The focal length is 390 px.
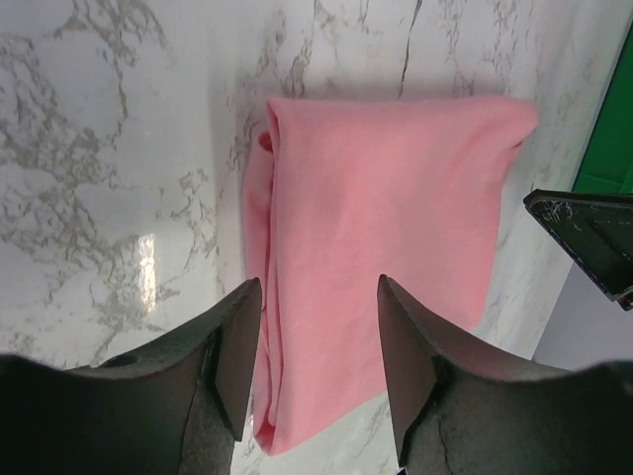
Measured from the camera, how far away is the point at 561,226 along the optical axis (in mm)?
266

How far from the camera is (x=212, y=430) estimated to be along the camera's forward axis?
3.24 inches

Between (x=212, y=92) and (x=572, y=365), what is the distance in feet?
2.70

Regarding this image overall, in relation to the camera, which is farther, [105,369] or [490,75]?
[490,75]

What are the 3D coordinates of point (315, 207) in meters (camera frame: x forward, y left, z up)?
(0.175, 0.003, 0.014)

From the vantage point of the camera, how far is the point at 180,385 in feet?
0.21

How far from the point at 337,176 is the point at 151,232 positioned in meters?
0.08

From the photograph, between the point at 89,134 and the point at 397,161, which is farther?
the point at 397,161

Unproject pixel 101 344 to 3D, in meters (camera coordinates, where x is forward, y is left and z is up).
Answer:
(0.163, 0.094, -0.045)

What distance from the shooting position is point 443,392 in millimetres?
69

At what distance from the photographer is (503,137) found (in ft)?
0.84

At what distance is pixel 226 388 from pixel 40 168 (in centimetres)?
9.7

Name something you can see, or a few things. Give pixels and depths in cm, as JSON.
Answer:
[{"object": "t-shirt", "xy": [387, 218], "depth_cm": 21.8}]

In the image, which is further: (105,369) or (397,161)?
(397,161)

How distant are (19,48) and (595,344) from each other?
848 mm

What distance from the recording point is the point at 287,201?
16.6 cm

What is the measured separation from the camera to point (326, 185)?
17.4 centimetres

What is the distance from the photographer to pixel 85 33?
12.0cm
